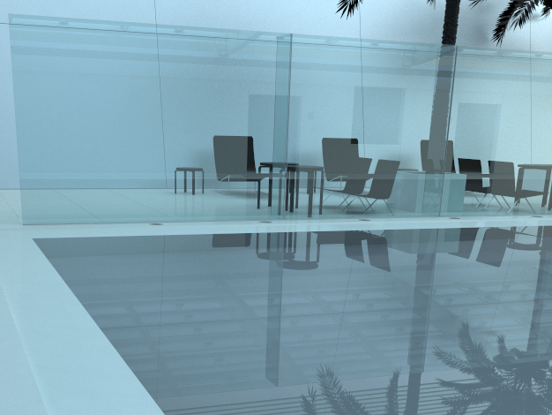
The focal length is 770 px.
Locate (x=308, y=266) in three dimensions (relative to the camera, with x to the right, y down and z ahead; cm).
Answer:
(35, 63, 845)

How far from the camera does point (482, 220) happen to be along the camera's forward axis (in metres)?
13.2

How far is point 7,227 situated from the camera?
10.5m

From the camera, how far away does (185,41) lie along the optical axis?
37.4ft

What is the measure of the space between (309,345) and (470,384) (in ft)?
3.91

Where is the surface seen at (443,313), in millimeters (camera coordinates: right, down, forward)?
(1387, 866, 6372)

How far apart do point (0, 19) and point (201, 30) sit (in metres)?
7.06

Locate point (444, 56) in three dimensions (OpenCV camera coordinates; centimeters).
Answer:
(263, -227, 1305)

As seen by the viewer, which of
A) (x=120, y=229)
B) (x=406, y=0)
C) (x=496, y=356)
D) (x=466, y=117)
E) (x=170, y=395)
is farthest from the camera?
(x=406, y=0)

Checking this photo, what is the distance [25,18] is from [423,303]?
672 centimetres

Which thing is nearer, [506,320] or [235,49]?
[506,320]

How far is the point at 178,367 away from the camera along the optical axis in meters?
4.65

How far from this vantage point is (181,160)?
37.9ft

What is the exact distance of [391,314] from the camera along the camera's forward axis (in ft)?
20.6

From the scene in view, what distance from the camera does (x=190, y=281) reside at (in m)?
7.40

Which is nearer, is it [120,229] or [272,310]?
[272,310]

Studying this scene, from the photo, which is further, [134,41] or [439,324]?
[134,41]

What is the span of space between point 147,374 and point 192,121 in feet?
24.3

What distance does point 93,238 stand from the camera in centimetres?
997

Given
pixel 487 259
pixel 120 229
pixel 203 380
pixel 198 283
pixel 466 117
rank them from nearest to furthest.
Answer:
1. pixel 203 380
2. pixel 198 283
3. pixel 487 259
4. pixel 120 229
5. pixel 466 117

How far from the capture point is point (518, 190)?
13930 mm

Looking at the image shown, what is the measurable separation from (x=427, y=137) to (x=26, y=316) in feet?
28.7

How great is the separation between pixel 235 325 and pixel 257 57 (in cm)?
677
